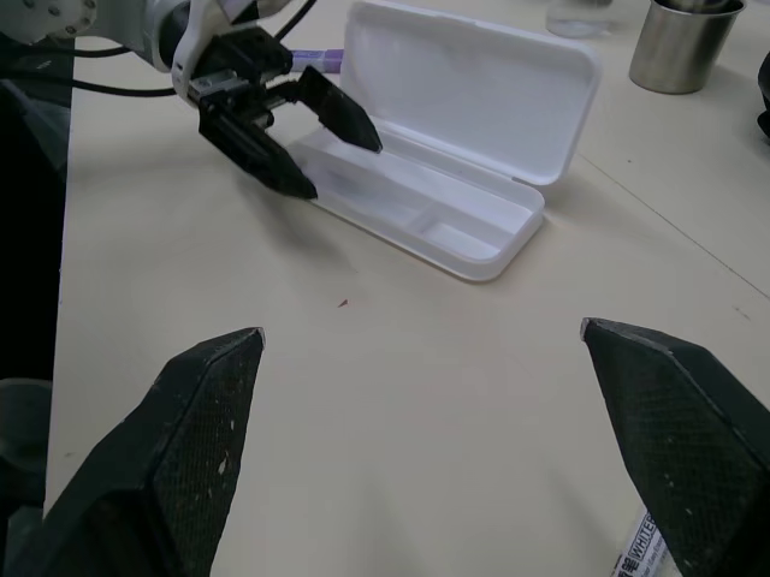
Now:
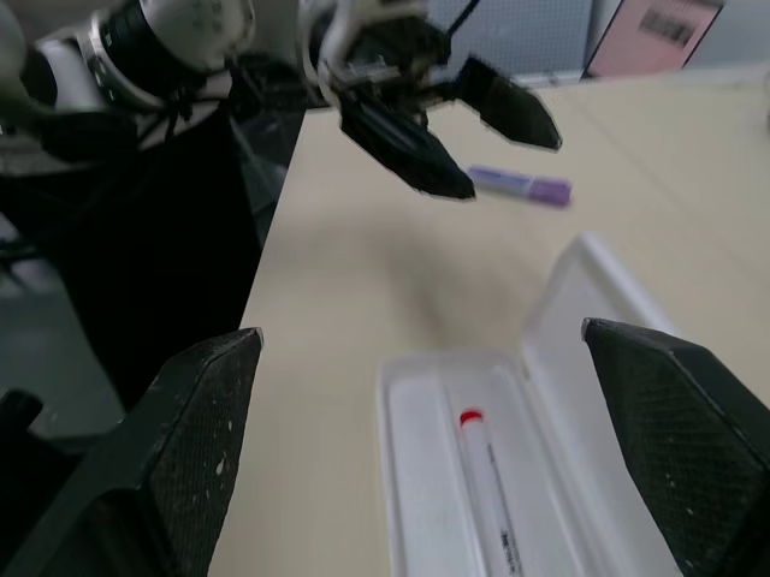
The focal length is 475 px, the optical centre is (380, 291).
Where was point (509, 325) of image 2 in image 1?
[325, 172]
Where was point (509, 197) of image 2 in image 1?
hidden
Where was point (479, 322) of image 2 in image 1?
hidden
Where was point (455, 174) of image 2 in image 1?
moved
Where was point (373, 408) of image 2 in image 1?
[219, 260]
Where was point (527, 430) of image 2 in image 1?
[351, 240]
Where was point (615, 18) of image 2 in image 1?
out of view
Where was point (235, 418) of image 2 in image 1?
on the gripper
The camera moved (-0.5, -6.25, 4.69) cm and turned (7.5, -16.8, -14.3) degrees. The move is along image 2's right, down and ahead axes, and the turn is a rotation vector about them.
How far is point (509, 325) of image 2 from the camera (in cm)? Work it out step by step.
In image 1: (325, 172)
Lens distortion: small
Corrected for the turn = (325, 172) rotated by (-7.5, 16.8, 14.3) degrees = (487, 242)
Shift in y = 242 - 325 = -83 px
Pixels from centre = 242 - 291 = -49 px
Depth = (focal length * move down - pixels from centre * move ahead) / shift = (475 * (-6.25) - (-49) * 4.69) / (-83) = (-2968.75 - (-229.81)) / (-83) = -2738.94 / (-83) = 33.0 cm
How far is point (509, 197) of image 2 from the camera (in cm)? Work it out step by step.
In image 1: hidden, so can't triangulate
Depth by eye ~ 46.8 cm
